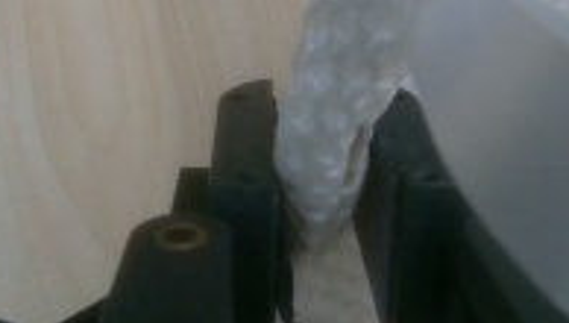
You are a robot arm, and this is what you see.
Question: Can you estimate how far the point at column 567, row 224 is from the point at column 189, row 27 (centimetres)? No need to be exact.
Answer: The distance is about 10 centimetres.

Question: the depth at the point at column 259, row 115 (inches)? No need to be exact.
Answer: Close to 4 inches.

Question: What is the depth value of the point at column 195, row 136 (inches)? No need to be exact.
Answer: About 5 inches from the camera.

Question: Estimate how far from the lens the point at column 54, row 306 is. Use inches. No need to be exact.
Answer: 5 inches.

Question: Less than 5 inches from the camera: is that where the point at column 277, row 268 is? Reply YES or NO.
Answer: YES

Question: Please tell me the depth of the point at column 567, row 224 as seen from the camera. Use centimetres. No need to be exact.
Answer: The depth is 6 centimetres.

